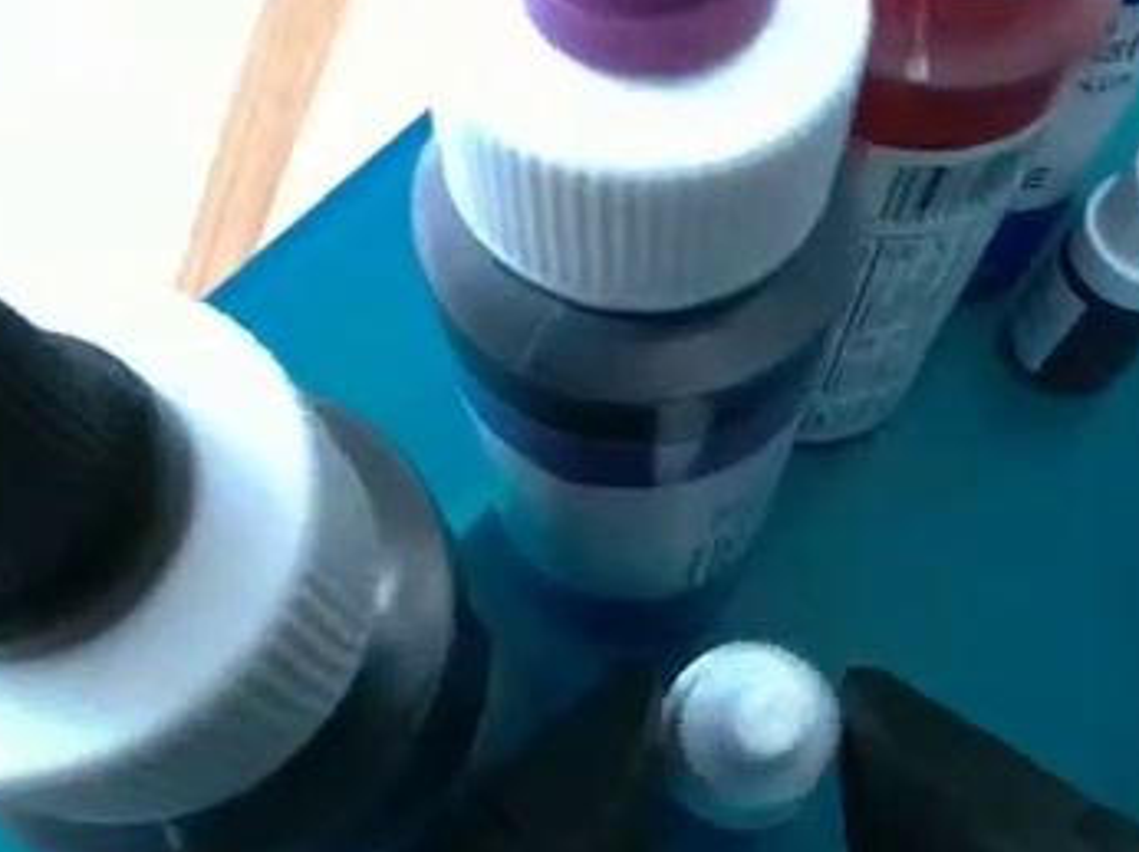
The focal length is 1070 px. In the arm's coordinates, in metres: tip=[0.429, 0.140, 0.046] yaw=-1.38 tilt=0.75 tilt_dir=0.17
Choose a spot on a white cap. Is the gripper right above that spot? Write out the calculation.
White cap: at (752, 702)
Going straight down, the gripper lands at: (767, 722)
Error right in the picture ≈ -0.002 m
Error up in the picture ≈ -0.001 m
Picture right, in the arm's axes = (cos(yaw), sin(yaw)) = (cos(-1.38), sin(-1.38)) = (0.190, -0.982)
Picture up, in the arm's axes = (-sin(yaw), cos(yaw)) = (0.982, 0.190)
Move = error right × picture right + error up × picture up = -0.002 × (0.190, -0.982) + (-0.001) × (0.982, 0.190) = (-0.001, 0.002) m
Target = tip + move = (0.429, 0.140) + (-0.001, 0.002) = (0.428, 0.142) m
Distance to move = √((-0.001)² + 0.002²) = 0.002 m
Lined up (within 0.02 m)? 0.002 < 0.02, so yes
